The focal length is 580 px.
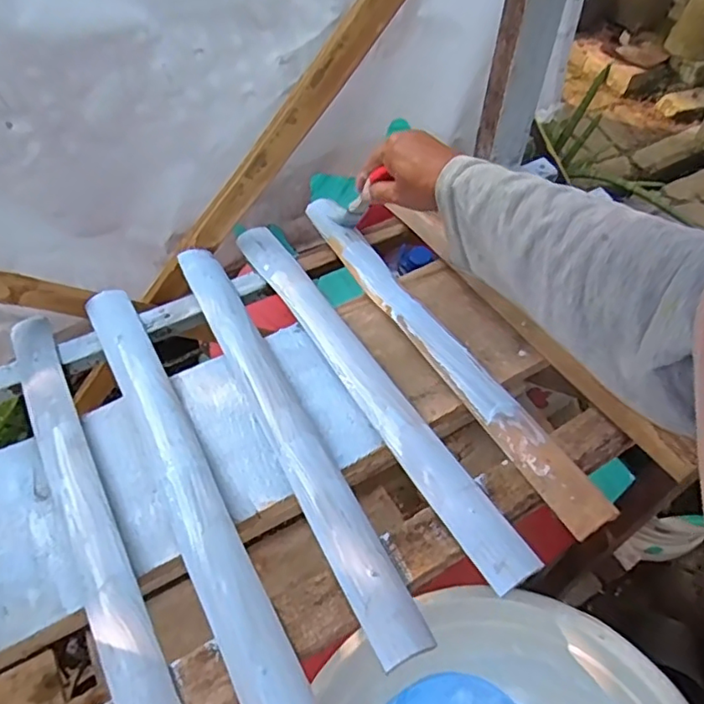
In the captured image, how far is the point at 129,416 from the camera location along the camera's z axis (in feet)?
1.765

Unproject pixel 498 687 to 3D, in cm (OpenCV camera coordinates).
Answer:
(13.0, 29.8, 51.6)

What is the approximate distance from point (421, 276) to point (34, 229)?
745 millimetres

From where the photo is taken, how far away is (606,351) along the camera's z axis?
39.3cm

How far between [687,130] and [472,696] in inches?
91.19

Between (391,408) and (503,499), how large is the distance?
12.1 cm

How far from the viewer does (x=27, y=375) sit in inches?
22.21

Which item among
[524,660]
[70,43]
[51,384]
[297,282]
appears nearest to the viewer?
[524,660]

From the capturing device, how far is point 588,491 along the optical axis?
44.8 cm

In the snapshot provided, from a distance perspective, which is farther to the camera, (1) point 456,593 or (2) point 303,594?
(1) point 456,593

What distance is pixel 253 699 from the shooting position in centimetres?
37.7

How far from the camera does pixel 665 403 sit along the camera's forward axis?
343mm

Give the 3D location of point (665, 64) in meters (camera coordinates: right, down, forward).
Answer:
(1.289, -1.179, 2.383)

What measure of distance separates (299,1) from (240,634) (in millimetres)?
915

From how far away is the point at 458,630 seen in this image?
51.3 cm

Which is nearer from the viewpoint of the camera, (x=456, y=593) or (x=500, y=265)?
(x=500, y=265)

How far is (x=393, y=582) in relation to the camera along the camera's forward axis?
0.413 m

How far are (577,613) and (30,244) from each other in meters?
1.015

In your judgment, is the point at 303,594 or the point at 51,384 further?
the point at 51,384

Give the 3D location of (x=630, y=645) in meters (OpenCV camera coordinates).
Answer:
(0.208, 0.219, 0.433)

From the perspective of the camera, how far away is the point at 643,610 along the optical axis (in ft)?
3.781

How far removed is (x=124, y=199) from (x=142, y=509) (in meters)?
0.725

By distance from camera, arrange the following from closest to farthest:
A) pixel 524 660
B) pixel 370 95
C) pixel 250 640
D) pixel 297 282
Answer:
pixel 250 640, pixel 524 660, pixel 297 282, pixel 370 95
